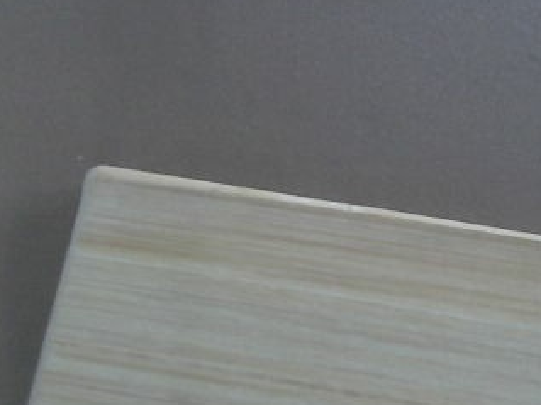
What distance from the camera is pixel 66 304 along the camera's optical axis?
0.188 meters

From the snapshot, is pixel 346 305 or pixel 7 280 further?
pixel 7 280

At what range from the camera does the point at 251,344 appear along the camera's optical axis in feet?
0.592

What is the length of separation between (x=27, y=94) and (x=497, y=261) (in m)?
0.130

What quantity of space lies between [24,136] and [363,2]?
0.097 m

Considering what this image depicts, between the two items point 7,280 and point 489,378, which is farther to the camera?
point 7,280

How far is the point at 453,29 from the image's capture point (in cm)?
20.6

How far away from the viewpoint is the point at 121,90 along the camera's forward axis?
21.3 cm

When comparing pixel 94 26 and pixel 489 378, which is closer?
pixel 489 378

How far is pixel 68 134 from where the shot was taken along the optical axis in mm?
212

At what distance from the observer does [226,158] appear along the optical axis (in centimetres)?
20.6

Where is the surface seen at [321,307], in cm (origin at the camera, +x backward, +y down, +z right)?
(-18.0, 2.4, 1.2)

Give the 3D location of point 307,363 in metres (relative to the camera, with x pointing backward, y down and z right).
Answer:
(-0.178, 0.037, 0.009)

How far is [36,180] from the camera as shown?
0.211m

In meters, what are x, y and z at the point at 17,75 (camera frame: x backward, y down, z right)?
(-0.218, -0.034, -0.067)

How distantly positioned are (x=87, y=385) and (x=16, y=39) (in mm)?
97

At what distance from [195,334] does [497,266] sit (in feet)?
0.234

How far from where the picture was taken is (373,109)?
204mm

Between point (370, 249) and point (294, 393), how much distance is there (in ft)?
0.122

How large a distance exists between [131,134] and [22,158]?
0.029 meters

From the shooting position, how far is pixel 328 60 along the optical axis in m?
0.208
